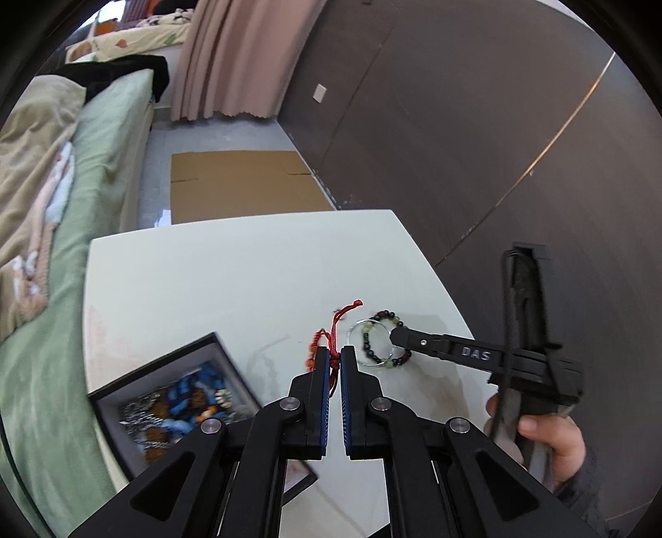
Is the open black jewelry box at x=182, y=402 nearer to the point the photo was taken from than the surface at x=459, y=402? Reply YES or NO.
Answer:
YES.
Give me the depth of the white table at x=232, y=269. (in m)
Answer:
0.246 m.
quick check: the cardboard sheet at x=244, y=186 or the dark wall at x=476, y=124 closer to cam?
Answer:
The dark wall.
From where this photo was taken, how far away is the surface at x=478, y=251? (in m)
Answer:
0.620 m.
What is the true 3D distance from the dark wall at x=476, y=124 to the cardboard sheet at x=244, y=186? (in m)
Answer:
0.899 m.
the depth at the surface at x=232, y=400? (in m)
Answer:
0.153 m.
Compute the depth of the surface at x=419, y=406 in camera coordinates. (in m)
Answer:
0.239 m.
